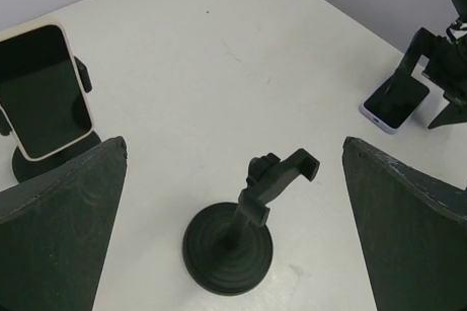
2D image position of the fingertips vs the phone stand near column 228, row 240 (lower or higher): Higher
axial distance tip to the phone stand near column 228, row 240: 8.9 centimeters
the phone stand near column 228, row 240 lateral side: Left
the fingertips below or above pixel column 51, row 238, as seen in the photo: Above
